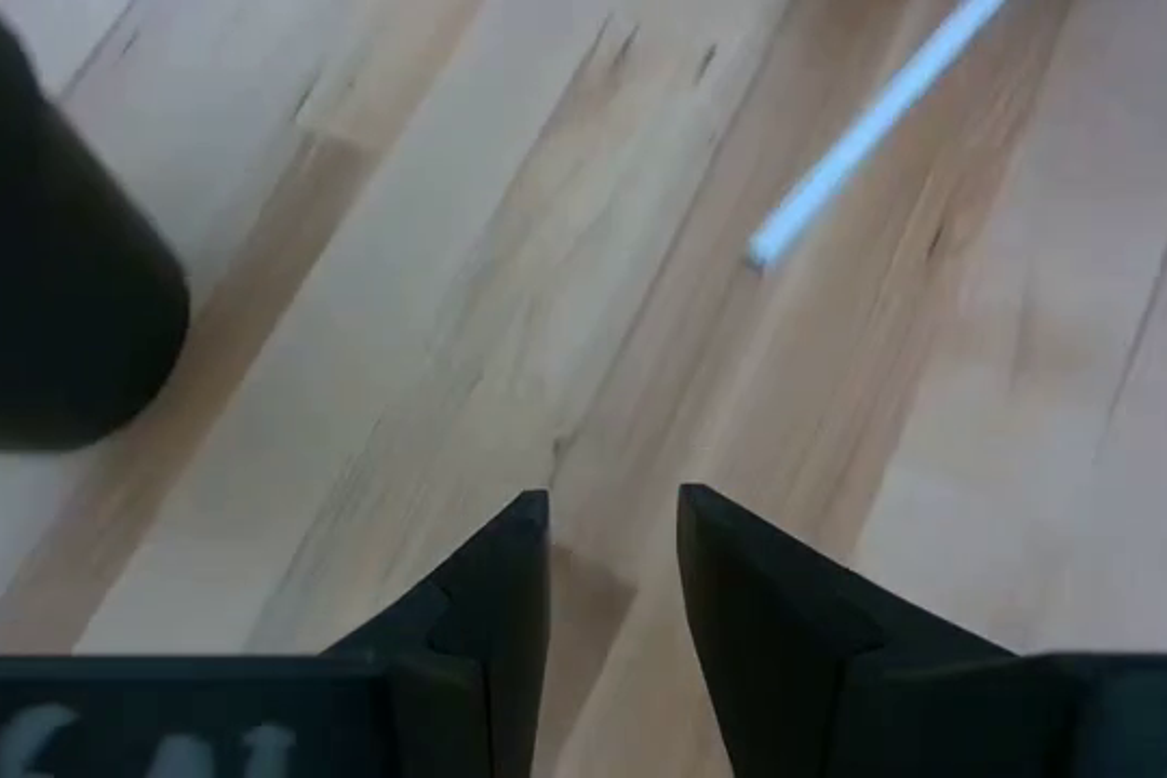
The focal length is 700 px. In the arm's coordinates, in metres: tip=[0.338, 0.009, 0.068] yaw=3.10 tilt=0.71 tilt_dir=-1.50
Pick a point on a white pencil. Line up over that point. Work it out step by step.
White pencil: at (943, 46)
Where the gripper would land: (612, 572)
Error right in the image ≈ 0.107 m
Error up in the image ≈ 0.155 m
Image right, in the arm's axes = (cos(yaw), sin(yaw)) = (cos(3.10), sin(3.10)) = (-0.999, 0.042)
Image up, in the arm's axes = (-sin(yaw), cos(yaw)) = (-0.042, -0.999)
Move = error right × image right + error up × image up = 0.107 × (-0.999, 0.042) + 0.155 × (-0.042, -0.999) = (-0.113, -0.150) m
New position = tip + move = (0.338, 0.009) + (-0.113, -0.150) = (0.225, -0.141) m
Distance to move = √((-0.113)² + (-0.150)²) = 0.188 m
Lined up to begin with (within 0.02 m)? 0.188 ≥ 0.02, so no
